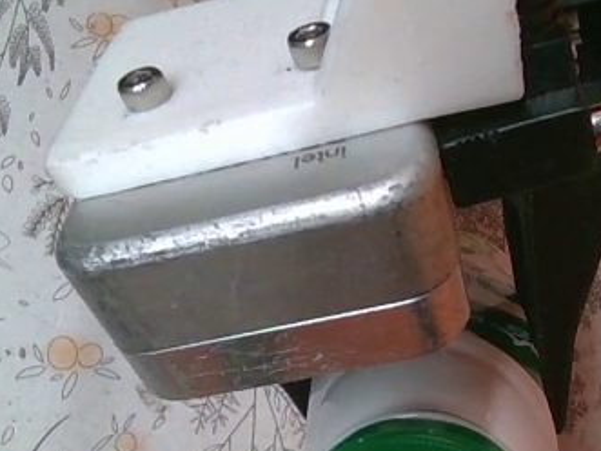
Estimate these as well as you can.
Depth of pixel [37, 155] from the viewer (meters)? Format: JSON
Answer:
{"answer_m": 0.303}
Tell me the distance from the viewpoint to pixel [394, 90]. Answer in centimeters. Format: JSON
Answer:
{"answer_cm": 7.2}
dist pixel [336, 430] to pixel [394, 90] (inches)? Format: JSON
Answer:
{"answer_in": 2.3}
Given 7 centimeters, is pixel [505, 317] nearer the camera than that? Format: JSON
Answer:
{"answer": false}
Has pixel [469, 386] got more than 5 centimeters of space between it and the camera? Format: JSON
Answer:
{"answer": true}
